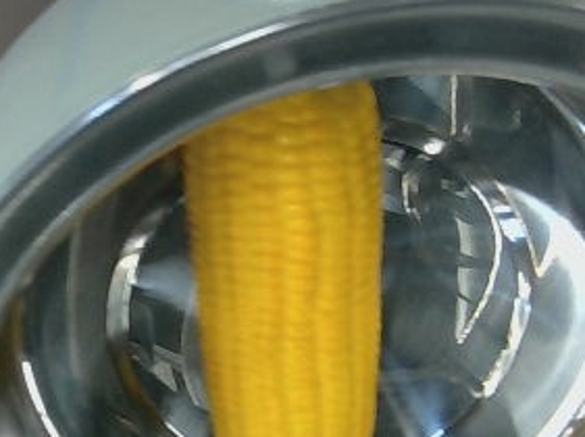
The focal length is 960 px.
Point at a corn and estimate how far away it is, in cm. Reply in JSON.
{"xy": [284, 177], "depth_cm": 22.5}
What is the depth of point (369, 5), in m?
0.169
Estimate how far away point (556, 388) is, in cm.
29.3
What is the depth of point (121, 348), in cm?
29.3
